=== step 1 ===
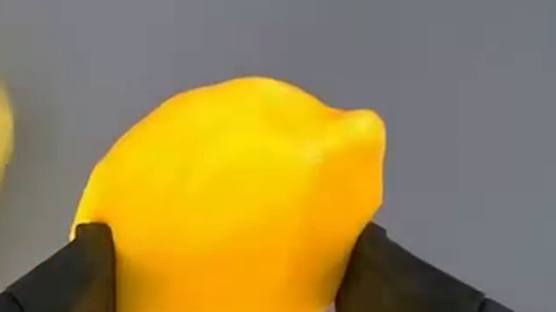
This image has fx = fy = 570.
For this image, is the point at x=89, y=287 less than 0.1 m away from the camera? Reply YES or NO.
YES

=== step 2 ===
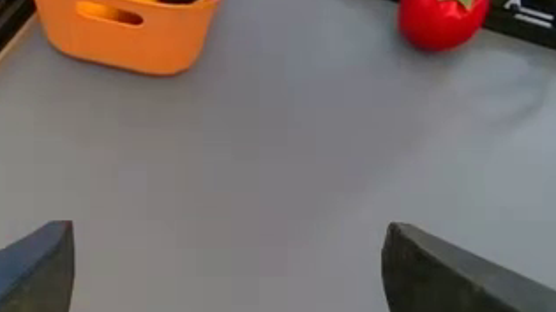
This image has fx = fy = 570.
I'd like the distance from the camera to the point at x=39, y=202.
Around 0.341 m.

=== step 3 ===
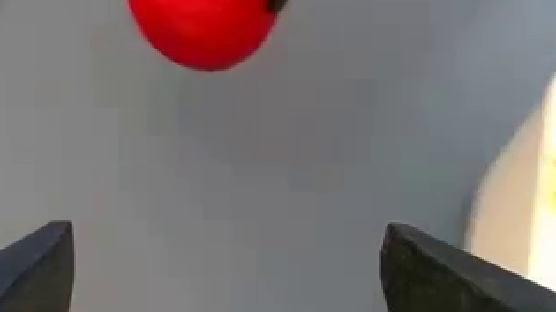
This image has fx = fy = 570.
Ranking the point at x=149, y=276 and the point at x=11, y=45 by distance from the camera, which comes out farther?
It would be the point at x=11, y=45.

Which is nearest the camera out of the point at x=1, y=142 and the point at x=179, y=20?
The closer one is the point at x=179, y=20.

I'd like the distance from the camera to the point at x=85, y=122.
It's 0.289 m away.

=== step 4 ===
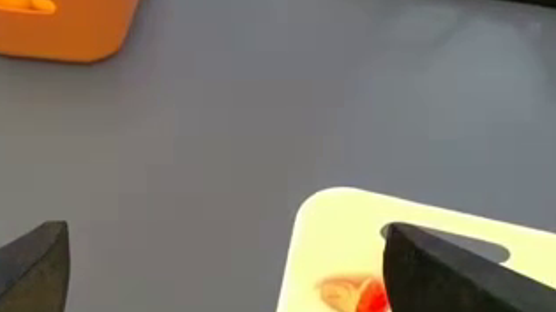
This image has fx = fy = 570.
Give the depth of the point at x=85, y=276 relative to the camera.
The depth is 0.314 m.

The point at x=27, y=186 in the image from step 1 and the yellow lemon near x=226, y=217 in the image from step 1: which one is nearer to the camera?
The closer one is the yellow lemon near x=226, y=217 in the image from step 1.

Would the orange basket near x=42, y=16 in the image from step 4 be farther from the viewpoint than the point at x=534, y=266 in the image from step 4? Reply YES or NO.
YES

